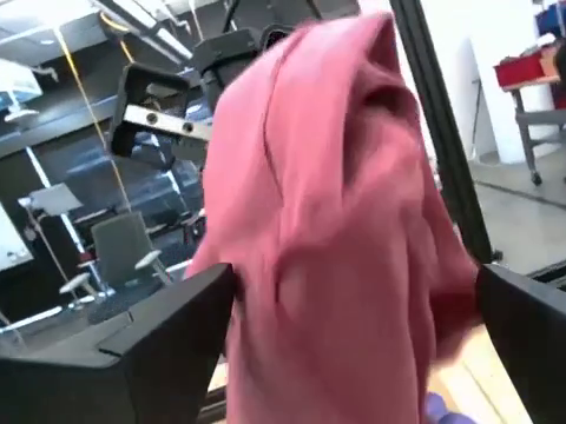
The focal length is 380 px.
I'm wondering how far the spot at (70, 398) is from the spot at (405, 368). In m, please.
About 0.073 meters.

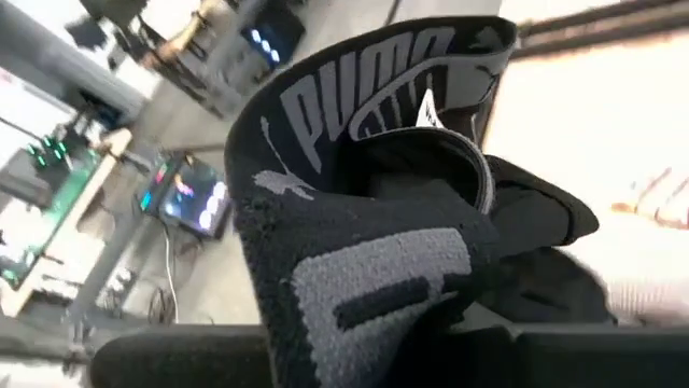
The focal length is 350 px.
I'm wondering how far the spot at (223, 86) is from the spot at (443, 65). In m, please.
About 3.489 meters.

